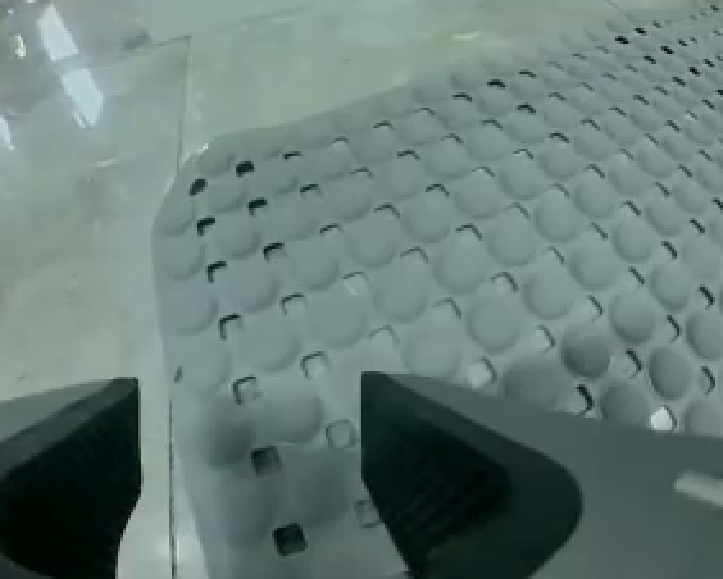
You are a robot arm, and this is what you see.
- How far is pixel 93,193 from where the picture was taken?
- It's 190 millimeters away.
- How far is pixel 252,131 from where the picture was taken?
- It's 208 millimeters away.
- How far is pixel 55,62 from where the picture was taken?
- It's 268 millimeters away.
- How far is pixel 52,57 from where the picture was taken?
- It's 275 millimeters away.
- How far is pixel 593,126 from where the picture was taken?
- It's 208 millimeters away.
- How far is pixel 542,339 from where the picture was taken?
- It's 140 millimeters away.
